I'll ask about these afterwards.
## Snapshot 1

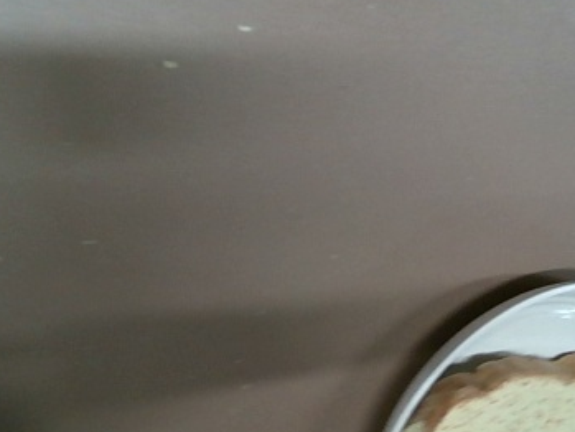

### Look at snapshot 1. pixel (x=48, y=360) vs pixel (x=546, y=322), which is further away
Pixel (x=546, y=322), it's more distant.

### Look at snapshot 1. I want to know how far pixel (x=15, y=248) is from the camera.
I'd estimate 22.6 cm.

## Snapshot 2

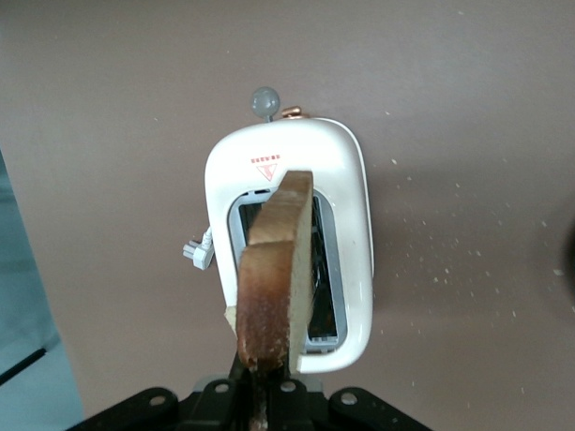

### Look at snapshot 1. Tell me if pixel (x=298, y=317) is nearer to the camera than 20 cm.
no

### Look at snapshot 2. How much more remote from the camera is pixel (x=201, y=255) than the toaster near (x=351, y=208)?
About 18.3 cm.

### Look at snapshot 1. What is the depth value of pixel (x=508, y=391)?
Around 28.3 cm.

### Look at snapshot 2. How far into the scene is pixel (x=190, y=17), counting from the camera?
The depth is 42.9 cm.

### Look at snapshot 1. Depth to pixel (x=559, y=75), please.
Its depth is about 28.0 cm.

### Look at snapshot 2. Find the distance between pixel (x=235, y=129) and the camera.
About 44.9 cm from the camera.

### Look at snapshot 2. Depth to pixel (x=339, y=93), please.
That's 41.6 cm.

